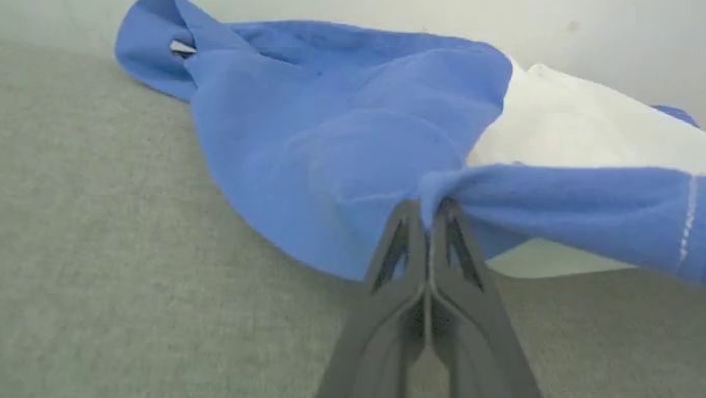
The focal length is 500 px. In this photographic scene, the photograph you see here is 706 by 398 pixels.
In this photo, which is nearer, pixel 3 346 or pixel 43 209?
pixel 3 346

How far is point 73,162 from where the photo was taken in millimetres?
226

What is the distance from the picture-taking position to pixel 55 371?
0.544 feet

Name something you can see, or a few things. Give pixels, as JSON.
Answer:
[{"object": "garment", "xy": [343, 134]}]

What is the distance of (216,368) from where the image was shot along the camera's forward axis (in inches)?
6.85

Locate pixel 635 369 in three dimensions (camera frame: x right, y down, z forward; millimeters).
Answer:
(117, 72, 201)

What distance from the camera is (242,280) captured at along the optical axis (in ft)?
0.653

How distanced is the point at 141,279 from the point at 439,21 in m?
0.304

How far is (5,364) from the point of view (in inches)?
6.48

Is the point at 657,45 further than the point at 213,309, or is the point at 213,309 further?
the point at 657,45

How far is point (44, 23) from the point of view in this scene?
421mm

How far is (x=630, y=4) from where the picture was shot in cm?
37.6

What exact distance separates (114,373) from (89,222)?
64mm

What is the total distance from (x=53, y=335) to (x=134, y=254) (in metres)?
0.036

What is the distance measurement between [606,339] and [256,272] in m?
0.148

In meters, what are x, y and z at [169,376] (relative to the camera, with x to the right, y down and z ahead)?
(-0.055, 0.053, 0.170)

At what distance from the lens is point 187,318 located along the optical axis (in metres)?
0.185
